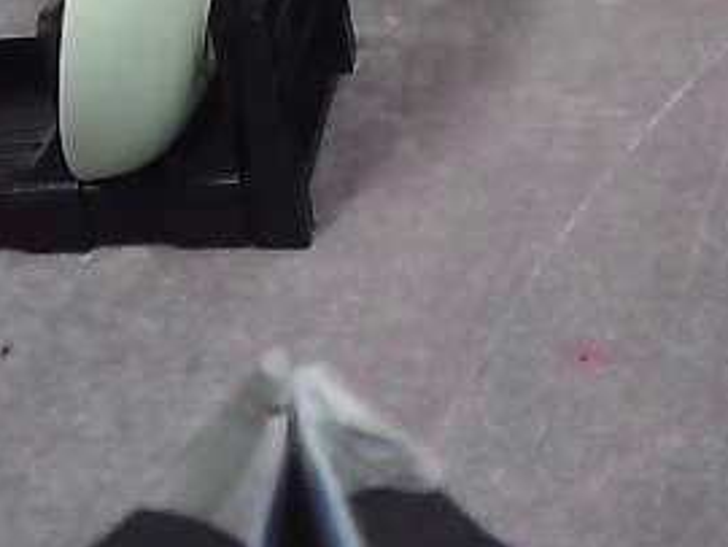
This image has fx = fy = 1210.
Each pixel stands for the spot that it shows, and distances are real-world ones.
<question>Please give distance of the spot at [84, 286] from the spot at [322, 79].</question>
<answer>11 cm</answer>
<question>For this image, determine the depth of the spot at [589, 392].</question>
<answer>30 cm</answer>
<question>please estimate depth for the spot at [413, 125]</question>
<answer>41 cm</answer>
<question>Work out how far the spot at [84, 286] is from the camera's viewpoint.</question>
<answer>36 cm</answer>
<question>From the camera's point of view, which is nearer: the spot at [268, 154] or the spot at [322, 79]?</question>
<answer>the spot at [268, 154]</answer>
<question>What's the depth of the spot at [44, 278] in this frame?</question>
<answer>37 cm</answer>
